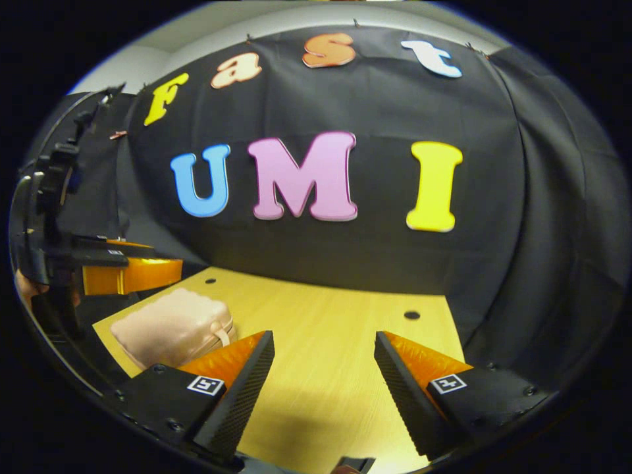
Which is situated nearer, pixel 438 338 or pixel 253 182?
pixel 438 338

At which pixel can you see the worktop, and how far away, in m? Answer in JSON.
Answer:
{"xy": [324, 310], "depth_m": 0.669}

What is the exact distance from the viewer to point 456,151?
1.583ft

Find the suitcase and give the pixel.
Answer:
(172, 325)

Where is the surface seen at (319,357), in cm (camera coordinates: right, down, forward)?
(0.8, 35.2, 45.9)

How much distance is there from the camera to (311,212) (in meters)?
0.679

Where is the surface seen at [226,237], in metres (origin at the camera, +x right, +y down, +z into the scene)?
(-0.382, 0.003, 0.839)

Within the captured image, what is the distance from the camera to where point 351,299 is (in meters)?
0.729

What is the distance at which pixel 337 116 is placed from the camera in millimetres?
551

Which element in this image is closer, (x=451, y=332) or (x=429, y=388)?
(x=429, y=388)

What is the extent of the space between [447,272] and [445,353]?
1.068ft

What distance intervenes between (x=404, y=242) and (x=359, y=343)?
377 mm

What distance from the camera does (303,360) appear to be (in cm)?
45.0

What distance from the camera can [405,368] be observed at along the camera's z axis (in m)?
0.082

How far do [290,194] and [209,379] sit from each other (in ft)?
2.145

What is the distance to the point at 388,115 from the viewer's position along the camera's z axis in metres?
0.510

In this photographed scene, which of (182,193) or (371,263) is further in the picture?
(182,193)

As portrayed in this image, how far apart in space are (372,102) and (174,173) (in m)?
0.882

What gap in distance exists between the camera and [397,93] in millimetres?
474
